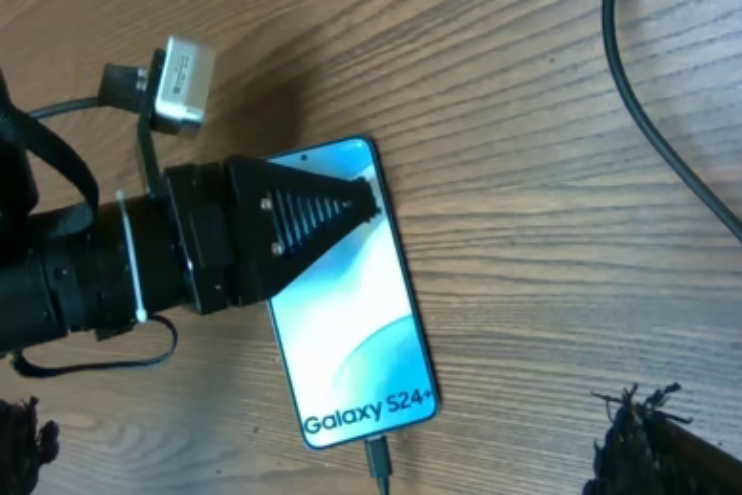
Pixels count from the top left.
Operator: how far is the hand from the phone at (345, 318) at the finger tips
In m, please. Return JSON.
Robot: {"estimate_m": 0.245}
